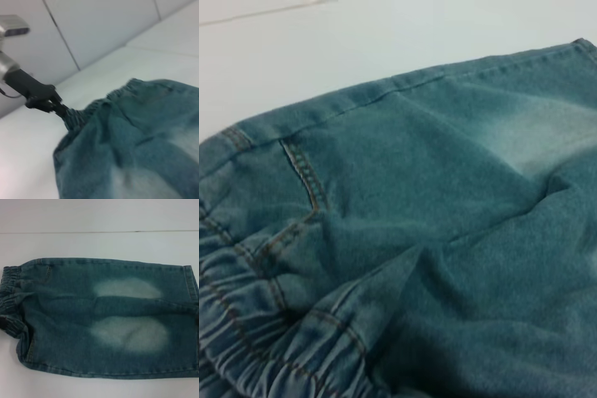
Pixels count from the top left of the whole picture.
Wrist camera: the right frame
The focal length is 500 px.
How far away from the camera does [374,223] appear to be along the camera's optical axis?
0.948ft

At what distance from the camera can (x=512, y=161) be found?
0.38 meters

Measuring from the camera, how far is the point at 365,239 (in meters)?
0.27

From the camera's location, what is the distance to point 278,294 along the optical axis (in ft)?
0.78

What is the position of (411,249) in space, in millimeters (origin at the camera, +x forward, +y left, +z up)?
(274, -7, -27)

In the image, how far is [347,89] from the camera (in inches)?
14.64

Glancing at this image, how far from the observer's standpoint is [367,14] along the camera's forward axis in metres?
0.46

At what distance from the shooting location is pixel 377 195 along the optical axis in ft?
1.02

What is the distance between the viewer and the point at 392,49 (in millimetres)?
438

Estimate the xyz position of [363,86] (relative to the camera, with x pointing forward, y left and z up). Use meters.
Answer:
(0.380, 0.026, 0.085)

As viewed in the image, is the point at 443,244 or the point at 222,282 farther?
the point at 443,244

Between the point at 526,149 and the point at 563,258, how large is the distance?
0.12 meters

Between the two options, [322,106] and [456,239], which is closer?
[456,239]

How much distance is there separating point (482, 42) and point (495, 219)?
0.24 m

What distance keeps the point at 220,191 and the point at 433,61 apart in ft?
0.80

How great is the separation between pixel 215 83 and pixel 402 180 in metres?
0.15

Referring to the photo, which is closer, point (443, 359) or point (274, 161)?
point (443, 359)
